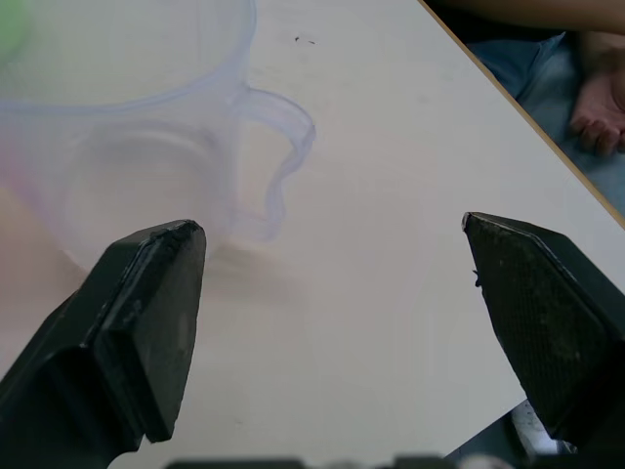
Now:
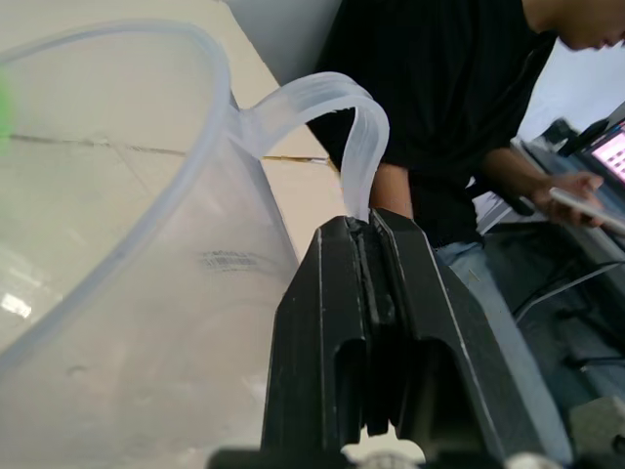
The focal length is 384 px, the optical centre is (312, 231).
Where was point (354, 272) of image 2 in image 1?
on the gripper
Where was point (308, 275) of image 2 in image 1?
on the gripper
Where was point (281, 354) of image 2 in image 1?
on the gripper
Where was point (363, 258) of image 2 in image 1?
on the gripper
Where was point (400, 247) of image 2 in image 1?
on the gripper
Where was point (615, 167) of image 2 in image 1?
out of view
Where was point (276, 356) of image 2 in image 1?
on the gripper
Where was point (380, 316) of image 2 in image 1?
on the gripper
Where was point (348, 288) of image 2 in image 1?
on the gripper
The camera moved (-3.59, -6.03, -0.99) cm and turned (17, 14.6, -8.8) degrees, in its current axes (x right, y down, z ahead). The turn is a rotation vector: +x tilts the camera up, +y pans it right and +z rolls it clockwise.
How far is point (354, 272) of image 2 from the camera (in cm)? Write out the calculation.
In image 1: it moves with the camera, so can't triangulate
Estimated depth ≈ 6.5 cm
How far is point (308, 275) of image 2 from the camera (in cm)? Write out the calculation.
In image 1: it moves with the camera, so can't triangulate
Estimated depth ≈ 6.6 cm
